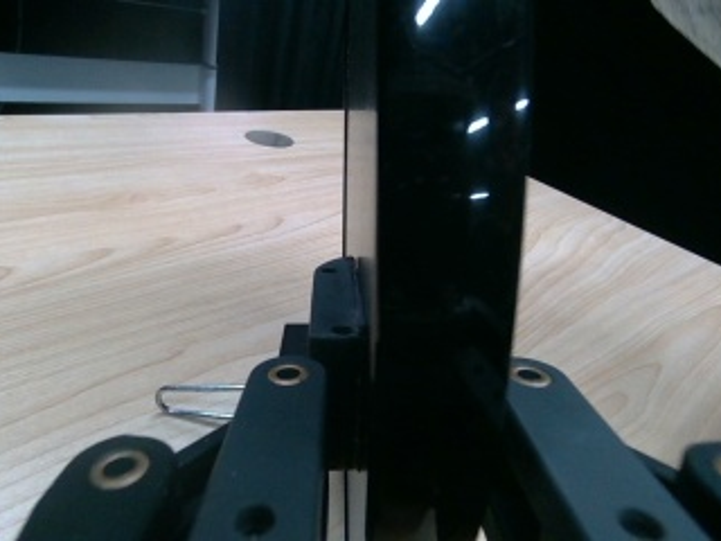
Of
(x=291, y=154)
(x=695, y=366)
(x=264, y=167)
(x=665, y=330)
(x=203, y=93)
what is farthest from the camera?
(x=203, y=93)

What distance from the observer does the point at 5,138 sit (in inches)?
14.00

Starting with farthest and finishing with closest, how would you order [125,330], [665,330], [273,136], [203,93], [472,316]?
[203,93]
[273,136]
[665,330]
[125,330]
[472,316]

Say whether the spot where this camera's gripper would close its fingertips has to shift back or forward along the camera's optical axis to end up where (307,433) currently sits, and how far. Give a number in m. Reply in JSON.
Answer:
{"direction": "back", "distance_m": 0.052}

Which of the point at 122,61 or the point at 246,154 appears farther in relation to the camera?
the point at 122,61

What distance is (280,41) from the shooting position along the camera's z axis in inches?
84.85

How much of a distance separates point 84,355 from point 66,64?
1696 millimetres

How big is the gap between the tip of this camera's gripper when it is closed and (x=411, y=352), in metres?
0.055

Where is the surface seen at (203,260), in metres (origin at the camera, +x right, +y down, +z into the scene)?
(-0.092, -0.006, 0.280)

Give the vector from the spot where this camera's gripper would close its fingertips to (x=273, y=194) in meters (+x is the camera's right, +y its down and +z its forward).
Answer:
(-0.071, -0.066, 0.263)

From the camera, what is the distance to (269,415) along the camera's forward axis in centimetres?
6.5

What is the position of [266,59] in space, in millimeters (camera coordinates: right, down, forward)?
(-418, -936, 2148)

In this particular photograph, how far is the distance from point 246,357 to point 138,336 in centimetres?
5.0

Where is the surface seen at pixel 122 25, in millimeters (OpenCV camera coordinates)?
(-789, -811, 1570)

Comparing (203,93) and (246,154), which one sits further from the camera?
(203,93)

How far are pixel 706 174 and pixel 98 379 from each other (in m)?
0.718

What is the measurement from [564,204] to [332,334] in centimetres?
48.9

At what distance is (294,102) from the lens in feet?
7.657

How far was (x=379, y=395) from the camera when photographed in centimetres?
6.0

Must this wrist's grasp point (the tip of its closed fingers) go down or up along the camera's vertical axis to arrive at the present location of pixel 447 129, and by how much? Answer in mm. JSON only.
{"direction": "up", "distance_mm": 23}

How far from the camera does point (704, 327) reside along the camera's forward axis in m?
0.349

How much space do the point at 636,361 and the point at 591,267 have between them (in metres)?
0.116

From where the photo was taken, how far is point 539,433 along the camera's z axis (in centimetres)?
6.4

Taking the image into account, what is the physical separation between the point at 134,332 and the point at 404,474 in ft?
0.625

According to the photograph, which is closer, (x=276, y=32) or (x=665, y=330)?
(x=665, y=330)

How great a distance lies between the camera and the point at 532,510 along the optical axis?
62mm

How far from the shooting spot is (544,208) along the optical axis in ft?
1.614
